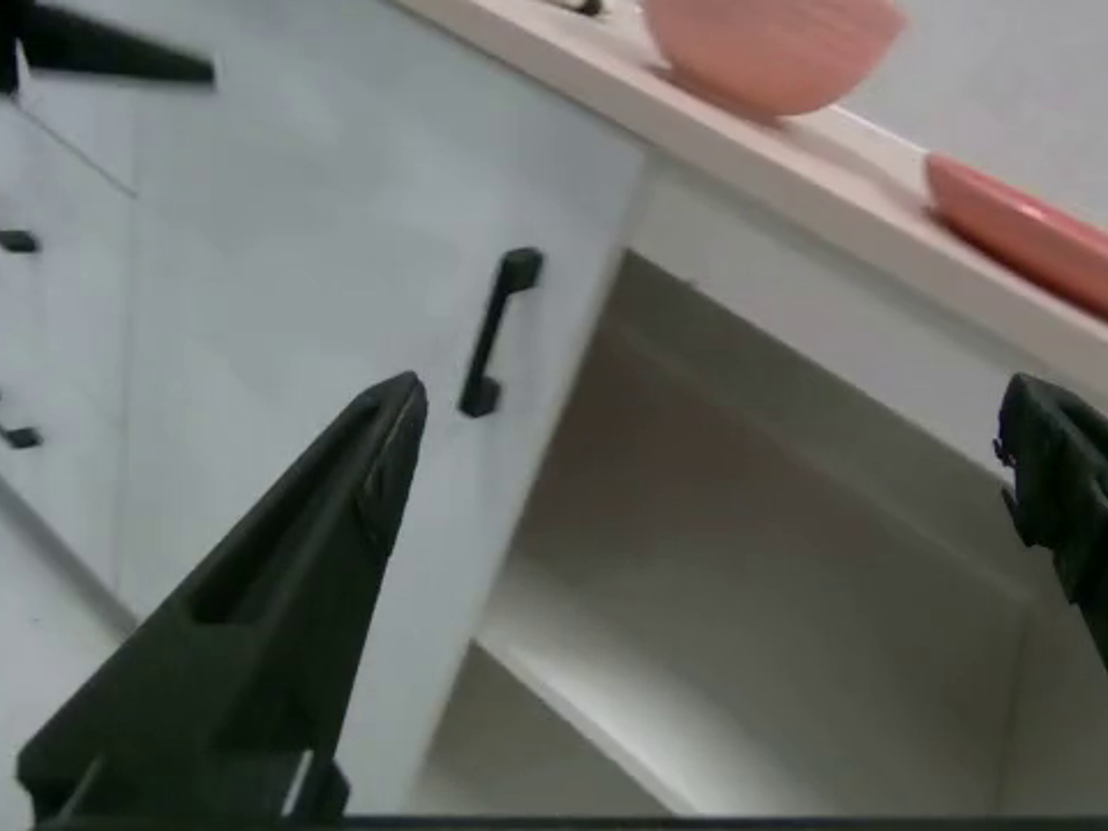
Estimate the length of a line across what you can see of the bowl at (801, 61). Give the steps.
Physical size ≈ 10.1 cm
Endpoints: (668, 61), (880, 61)
Size in pixels = 880 - 668 = 212 px
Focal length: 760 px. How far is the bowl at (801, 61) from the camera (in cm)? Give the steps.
Depth = focal length × physical size / size in pixels = 760 × 10.1 / 212 = 36.2 cm
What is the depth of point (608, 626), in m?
0.552
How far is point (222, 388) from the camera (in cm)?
57.5
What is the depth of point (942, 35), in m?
0.767
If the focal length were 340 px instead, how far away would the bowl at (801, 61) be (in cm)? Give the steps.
Depth = focal length × physical size / size in pixels = 340 × 10.1 / 212 = 16.2 cm
